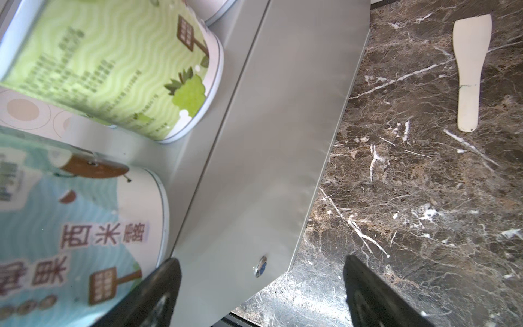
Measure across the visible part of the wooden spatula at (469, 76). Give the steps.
True span ≈ 21.4 cm
Edges: (466, 131), (473, 17)
Span in pixels = √((473 − 466)² + (131 − 17)²) = 114 px
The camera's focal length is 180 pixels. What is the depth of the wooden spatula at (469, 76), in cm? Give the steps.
Distance = focal length × true span ÷ span in pixels = 180 × 21.4 ÷ 114 = 33.8 cm
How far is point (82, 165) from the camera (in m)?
0.076
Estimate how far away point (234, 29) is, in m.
0.111
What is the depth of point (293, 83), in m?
0.187
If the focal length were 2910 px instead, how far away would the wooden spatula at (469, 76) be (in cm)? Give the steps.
Distance = focal length × true span ÷ span in pixels = 2910 × 21.4 ÷ 114 = 546.3 cm
